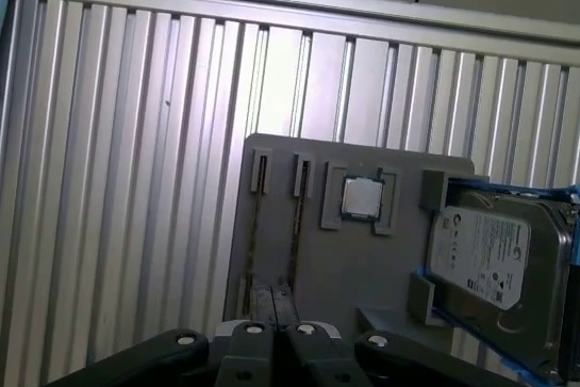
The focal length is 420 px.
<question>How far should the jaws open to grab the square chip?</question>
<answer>~3.2 cm.</answer>
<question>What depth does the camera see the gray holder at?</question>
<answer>~37.3 cm.</answer>
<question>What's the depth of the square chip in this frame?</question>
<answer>~36.1 cm.</answer>
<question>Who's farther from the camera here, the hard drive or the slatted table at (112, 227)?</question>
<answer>The slatted table.</answer>
